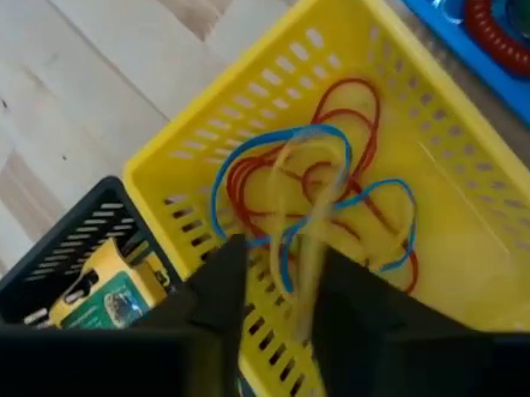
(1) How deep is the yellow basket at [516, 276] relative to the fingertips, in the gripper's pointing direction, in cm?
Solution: 3.4 cm from the fingertips.
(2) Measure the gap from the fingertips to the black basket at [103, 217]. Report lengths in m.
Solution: 0.107 m.
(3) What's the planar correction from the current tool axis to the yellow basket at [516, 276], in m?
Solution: Shift 0.100 m right and 0.032 m down.
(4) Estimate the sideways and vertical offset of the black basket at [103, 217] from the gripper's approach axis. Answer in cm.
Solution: Go 7.4 cm left and 2.6 cm down.
